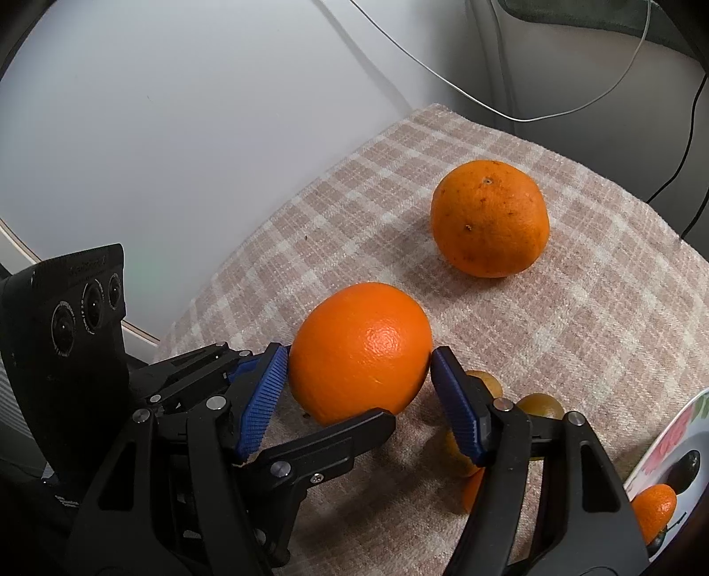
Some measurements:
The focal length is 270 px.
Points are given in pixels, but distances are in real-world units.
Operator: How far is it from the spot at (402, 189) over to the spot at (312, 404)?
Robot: 7.3in
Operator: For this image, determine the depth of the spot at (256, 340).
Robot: 7.6in
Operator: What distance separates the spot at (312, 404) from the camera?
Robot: 4.1in
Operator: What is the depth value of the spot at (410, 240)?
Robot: 7.5in
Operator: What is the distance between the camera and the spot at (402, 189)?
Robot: 8.8in
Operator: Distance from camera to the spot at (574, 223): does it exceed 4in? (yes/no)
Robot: yes
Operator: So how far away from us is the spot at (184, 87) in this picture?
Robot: 6.1in
